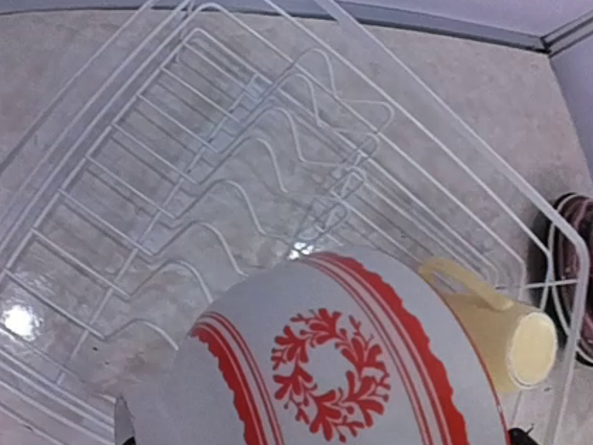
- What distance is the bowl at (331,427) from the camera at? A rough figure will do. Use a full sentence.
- Measured from the camera, the bowl at (331,427) is 8 cm away.
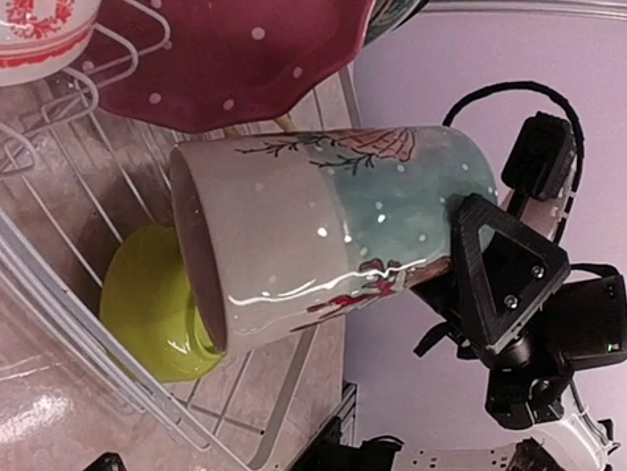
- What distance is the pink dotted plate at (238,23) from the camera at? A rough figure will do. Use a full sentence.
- Measured from the camera, the pink dotted plate at (238,23) is 21 cm away.
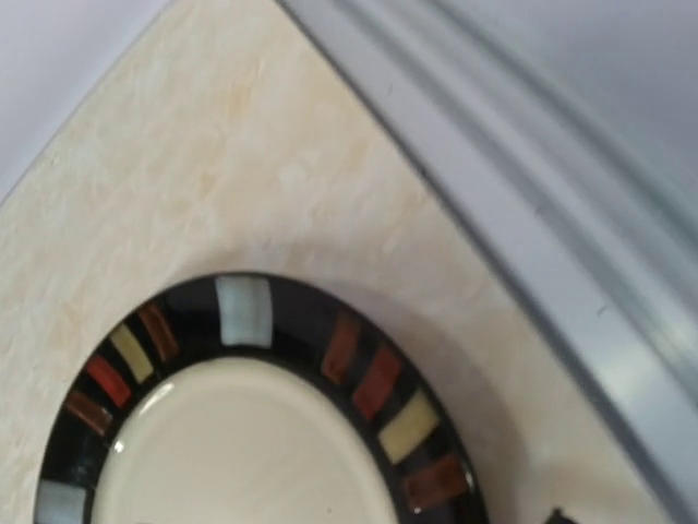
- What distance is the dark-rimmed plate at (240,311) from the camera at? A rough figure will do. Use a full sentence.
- Measured from the camera, the dark-rimmed plate at (240,311) is 21 cm away.
